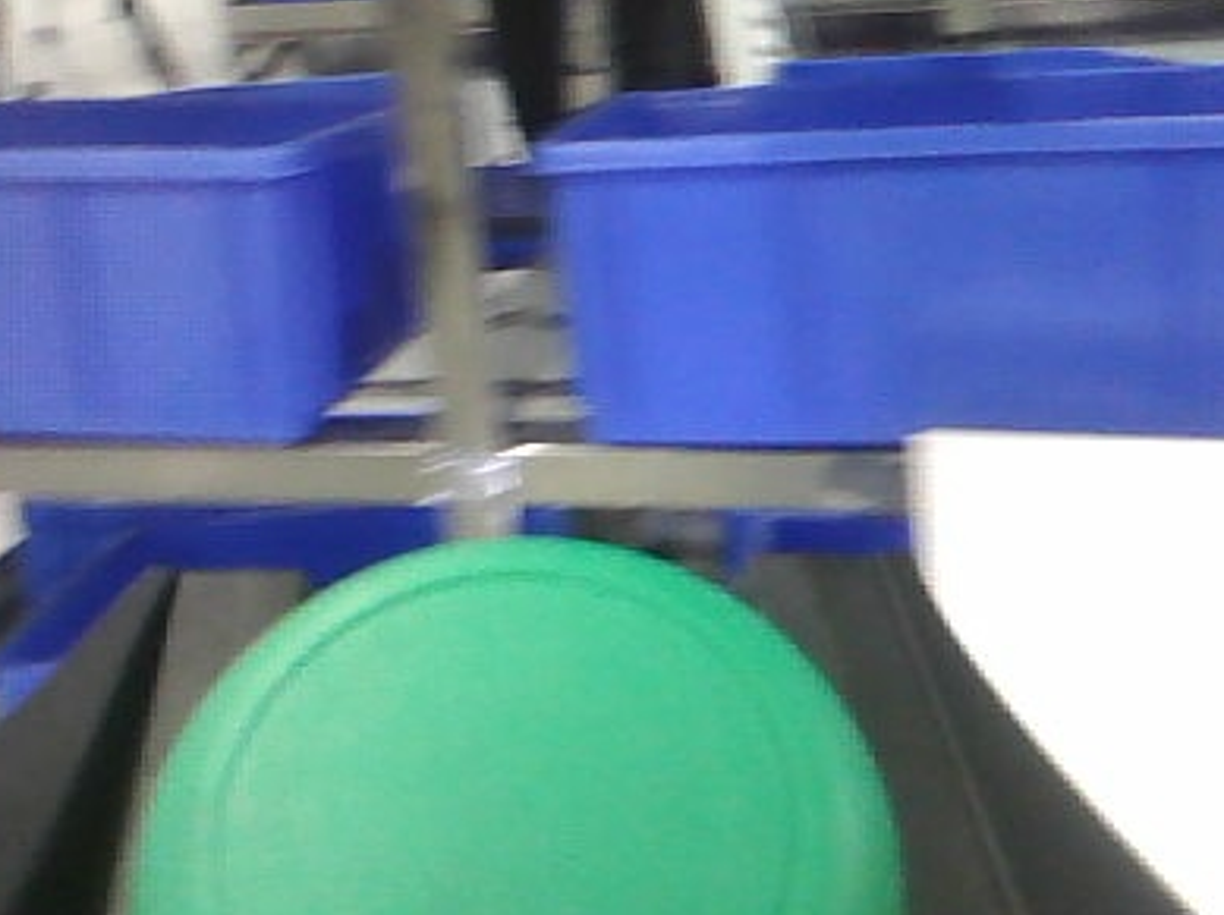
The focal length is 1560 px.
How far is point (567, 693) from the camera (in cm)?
8.6
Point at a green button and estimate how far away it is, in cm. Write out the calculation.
Location: (520, 828)
Edge pixels: (152, 817), (888, 817)
Span in pixels = 888 − 152 = 736 px
Physical span ≈ 3.9 cm
Distance = focal length × physical span ÷ span in pixels = 1560 × 3.9 ÷ 736 = 8.3 cm
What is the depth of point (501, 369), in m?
0.856
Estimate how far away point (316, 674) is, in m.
0.087
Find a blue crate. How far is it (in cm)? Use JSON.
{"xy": [1200, 249], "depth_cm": 76.9}
